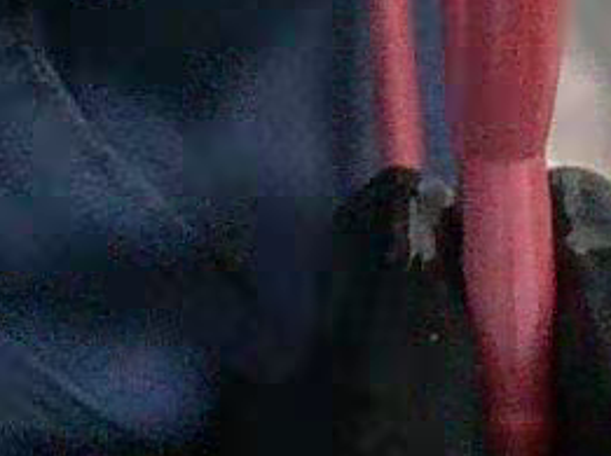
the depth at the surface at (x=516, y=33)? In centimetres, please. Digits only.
6.4

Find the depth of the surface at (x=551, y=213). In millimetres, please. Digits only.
78

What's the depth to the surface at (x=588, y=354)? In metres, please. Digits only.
0.067

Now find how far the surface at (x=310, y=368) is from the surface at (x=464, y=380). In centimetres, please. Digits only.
1.1

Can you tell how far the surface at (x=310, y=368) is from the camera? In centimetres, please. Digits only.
6.8

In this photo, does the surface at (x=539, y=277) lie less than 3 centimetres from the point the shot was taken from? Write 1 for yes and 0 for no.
0

